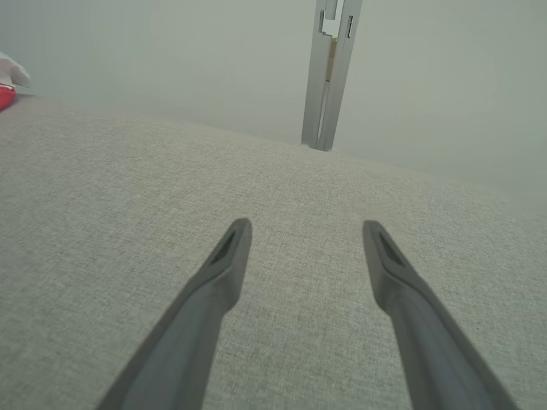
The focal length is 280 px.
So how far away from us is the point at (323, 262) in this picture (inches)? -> Around 7.0 in.
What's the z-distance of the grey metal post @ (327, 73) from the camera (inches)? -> Around 21.8 in.
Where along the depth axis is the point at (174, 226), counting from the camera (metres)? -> Around 0.197 m.
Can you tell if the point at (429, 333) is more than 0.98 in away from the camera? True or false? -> True.
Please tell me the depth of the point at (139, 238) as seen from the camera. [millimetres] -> Around 186 mm.
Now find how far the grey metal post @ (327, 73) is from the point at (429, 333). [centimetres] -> Around 57.7 cm.
